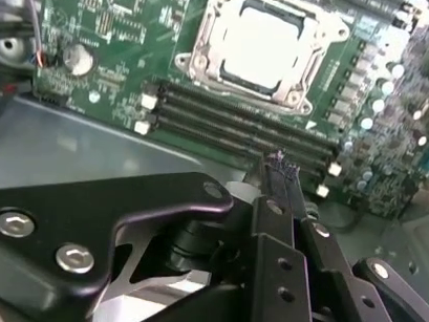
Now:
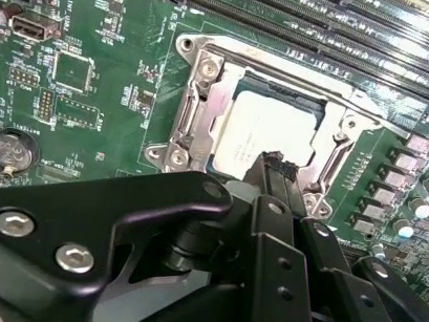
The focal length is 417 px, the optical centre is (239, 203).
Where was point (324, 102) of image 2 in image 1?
[303, 17]
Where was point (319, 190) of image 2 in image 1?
[301, 89]
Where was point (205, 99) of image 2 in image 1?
[219, 15]
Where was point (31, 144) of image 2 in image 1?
[92, 54]
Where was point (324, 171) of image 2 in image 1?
[305, 73]
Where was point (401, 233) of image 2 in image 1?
[362, 124]
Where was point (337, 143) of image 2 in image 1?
[313, 51]
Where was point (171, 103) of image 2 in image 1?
[195, 21]
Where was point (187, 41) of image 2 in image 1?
out of view
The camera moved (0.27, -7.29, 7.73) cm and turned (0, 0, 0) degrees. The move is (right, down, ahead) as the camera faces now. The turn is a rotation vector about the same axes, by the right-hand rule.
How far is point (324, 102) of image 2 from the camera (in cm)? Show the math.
In image 1: (303, 17)
Lens distortion: small
Corrected for the turn = (303, 17) rotated by (0, 0, 0) degrees = (303, 17)
Disparity in y = 17 − 102 = -85 px
Pixels from centre = 17 − 203 = -186 px
Depth = (focal length × move down − pixels from centre × move ahead) / disparity = (417 × (-7.29) − (-186) × 7.73) / (-85) = (-3039.93 − (-1437.78)) / (-85) = -1602.15 / (-85) = 18.8 cm
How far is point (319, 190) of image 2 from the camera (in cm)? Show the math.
In image 1: (301, 89)
Lens distortion: small
Corrected for the turn = (301, 89) rotated by (0, 0, 0) degrees = (301, 89)
Disparity in y = 89 − 190 = -101 px
Pixels from centre = 89 − 203 = -114 px
Depth = (focal length × move down − pixels from centre × move ahead) / disparity = (417 × (-7.29) − (-114) × 7.73) / (-101) = (-3039.93 − (-881.22)) / (-101) = -2158.71 / (-101) = 21.4 cm
